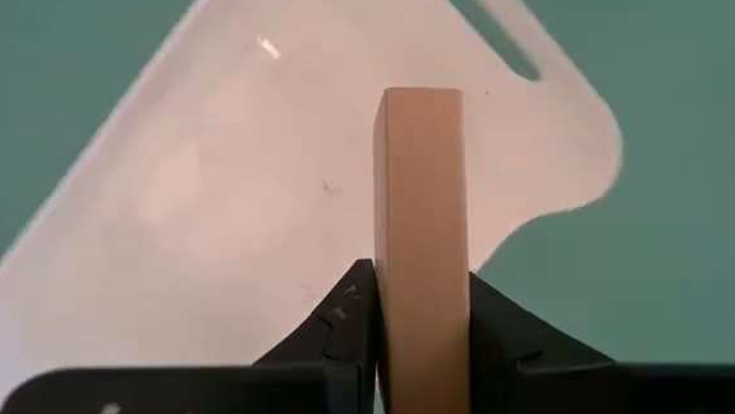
**Question:** Looking at this photo, what's the depth of the salmon-orange block at (421, 228)?
**Answer:** 73 mm

**Question:** What's the depth to pixel (311, 171)?
**Answer:** 207 mm

**Question:** Please compute the straight-line distance between the flat white tray at (210, 202) and the salmon-orange block at (421, 228).
**Answer:** 153 mm

**Question:** Give me the depth of the flat white tray at (210, 202).
**Answer:** 201 mm

**Question:** Is pixel (497, 369) or is pixel (387, 9) the farther one from the camera?
**Answer:** Pixel (387, 9)

**Question:** What's the range from the camera to pixel (237, 205)?
**Answer:** 203 mm

**Question:** What's the camera depth reading for pixel (297, 179)?
**Answer:** 206 mm

**Question:** What's the camera depth reading for pixel (188, 93)?
**Answer:** 185 mm

